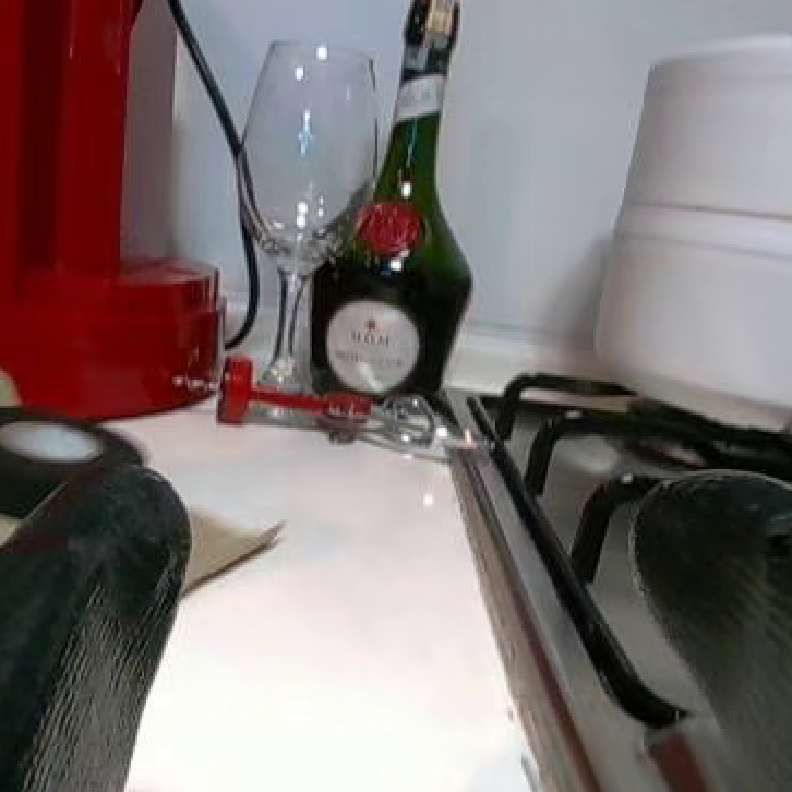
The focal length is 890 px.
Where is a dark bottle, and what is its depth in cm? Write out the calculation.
Pixel: (393, 297)
Opposite edges: (384, 394), (408, 15)
Apparent size = √((408 − 384)² + (394 − 15)²) = 380 px
Actual size ≈ 21.4 cm
Distance from the camera = focal length × actual size / apparent size = 890 × 21.4 / 380 = 50.1 cm
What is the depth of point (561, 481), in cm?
40.7
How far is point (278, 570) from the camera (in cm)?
29.1
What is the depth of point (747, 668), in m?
0.082
